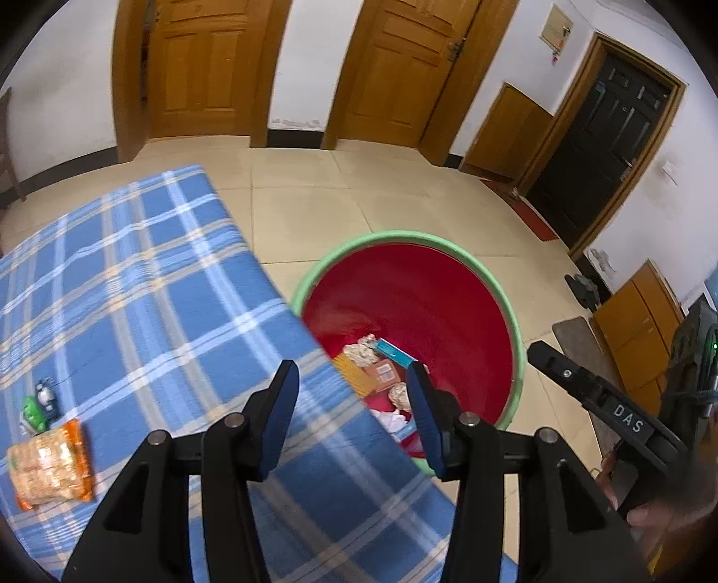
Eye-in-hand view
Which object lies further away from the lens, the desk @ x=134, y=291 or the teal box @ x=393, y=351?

The teal box lies farther out.

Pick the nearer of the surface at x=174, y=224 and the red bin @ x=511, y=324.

The surface at x=174, y=224.

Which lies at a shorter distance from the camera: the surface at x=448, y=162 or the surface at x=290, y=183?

The surface at x=290, y=183 is closer to the camera.

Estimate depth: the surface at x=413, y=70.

Estimated at 142.9 cm.

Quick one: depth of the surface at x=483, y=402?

It's roughly 27.7 cm from the lens.

